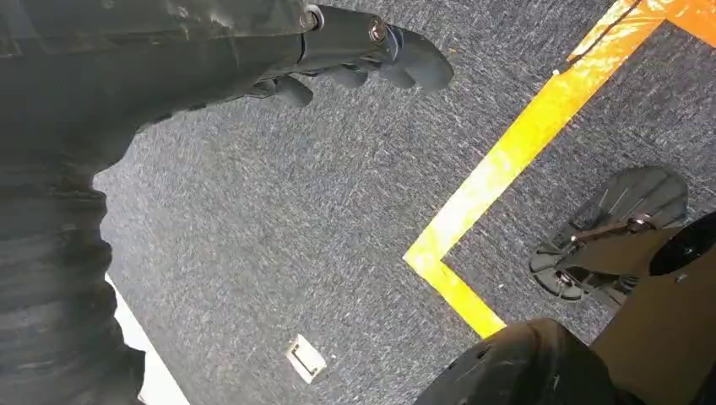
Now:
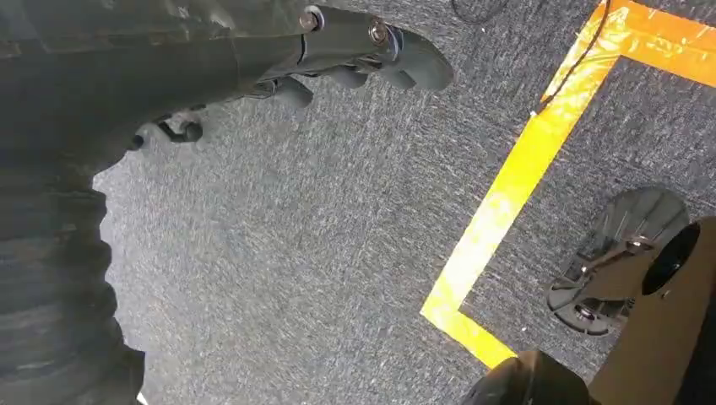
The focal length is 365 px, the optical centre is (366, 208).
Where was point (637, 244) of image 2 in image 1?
[640, 222]
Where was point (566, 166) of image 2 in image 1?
[578, 133]
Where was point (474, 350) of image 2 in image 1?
[450, 299]
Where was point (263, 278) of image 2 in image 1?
[251, 205]
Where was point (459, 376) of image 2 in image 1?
[431, 320]
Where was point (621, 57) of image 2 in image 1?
[665, 22]
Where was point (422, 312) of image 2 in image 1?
[405, 257]
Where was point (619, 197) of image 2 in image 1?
[623, 173]
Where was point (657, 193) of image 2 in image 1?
[662, 174]
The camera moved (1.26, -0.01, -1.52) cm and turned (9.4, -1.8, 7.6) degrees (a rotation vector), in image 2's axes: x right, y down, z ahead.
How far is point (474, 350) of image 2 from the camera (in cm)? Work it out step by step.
In image 1: (450, 299)
Lens distortion: small
Corrected for the turn = (450, 299) rotated by (-9.4, 1.8, -7.6) degrees = (483, 353)
Shift in x = 483 − 474 = 9 px, too small to triangulate
Estimated depth ≈ 71.7 cm
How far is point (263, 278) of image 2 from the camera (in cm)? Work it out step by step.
In image 1: (251, 205)
Lens distortion: small
Corrected for the turn = (251, 205) rotated by (-9.4, 1.8, -7.6) degrees = (266, 280)
Shift in x = 266 − 263 = 3 px, too small to triangulate
Estimated depth ≈ 99.3 cm
